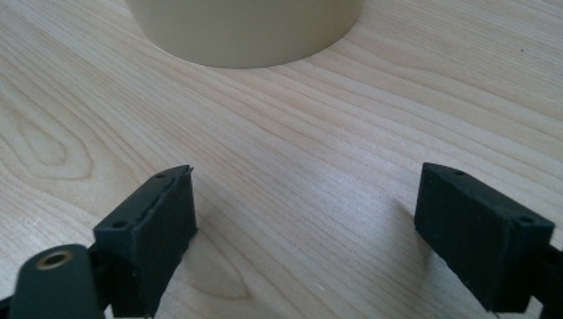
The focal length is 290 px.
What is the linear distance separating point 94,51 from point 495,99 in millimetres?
193

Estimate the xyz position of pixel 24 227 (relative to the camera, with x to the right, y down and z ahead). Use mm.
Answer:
(-91, 24, 101)

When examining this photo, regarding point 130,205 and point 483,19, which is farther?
point 483,19

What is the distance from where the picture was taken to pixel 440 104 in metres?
0.127

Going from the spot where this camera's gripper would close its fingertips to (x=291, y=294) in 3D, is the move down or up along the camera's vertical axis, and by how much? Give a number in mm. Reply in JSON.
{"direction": "down", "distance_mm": 36}

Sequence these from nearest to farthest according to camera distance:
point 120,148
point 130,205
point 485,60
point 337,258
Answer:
point 130,205, point 337,258, point 120,148, point 485,60

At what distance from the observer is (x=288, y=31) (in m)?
0.125

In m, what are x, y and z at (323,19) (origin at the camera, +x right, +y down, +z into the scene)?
(0.019, -0.062, 0.128)

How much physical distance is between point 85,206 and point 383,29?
15.9 centimetres

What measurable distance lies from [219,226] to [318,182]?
3.9cm

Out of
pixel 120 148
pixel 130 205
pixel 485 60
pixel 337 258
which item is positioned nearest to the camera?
pixel 130 205

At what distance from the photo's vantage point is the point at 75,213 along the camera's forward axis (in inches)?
4.09

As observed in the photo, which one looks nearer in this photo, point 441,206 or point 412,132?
point 441,206

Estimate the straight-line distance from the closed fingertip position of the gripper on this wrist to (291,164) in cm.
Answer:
0.7

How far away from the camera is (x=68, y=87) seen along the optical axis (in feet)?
0.438

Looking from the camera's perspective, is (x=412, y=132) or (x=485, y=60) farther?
(x=485, y=60)

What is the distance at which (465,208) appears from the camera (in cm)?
6.9

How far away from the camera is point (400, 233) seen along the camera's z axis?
0.100m

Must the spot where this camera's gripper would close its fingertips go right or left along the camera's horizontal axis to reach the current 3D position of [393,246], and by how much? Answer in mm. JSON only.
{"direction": "right", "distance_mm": 29}

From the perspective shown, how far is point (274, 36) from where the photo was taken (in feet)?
0.410

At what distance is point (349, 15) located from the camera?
0.461 feet

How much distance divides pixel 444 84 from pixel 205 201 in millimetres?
118

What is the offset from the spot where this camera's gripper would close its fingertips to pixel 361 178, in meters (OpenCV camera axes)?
(0.022, 0.001, -0.002)

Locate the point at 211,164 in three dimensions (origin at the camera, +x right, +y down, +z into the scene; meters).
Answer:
(-0.027, 0.002, 0.113)

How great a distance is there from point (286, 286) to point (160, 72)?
0.111m

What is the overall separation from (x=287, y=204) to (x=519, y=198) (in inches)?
3.38

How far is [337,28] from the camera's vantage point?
14.0 cm
